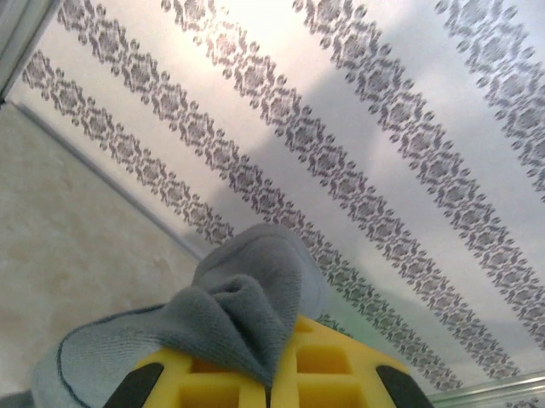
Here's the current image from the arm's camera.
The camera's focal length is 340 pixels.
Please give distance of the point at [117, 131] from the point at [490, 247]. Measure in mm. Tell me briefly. Estimated: 705 mm.
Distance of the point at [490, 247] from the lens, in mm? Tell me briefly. Approximately 610 mm.
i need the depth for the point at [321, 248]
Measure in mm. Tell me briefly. Around 668 mm.
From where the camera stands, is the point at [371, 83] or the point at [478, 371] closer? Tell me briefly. The point at [371, 83].
